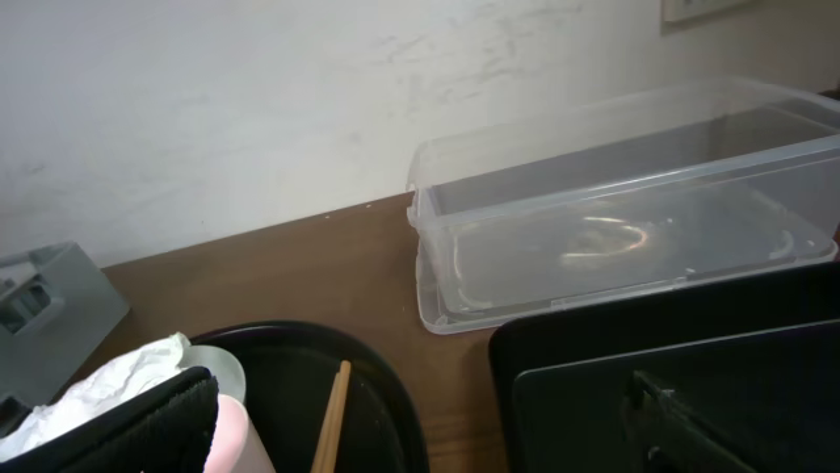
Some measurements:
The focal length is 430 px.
need to line the fingers up with the round black tray at (290, 354), which way, left or right?
My answer: left.
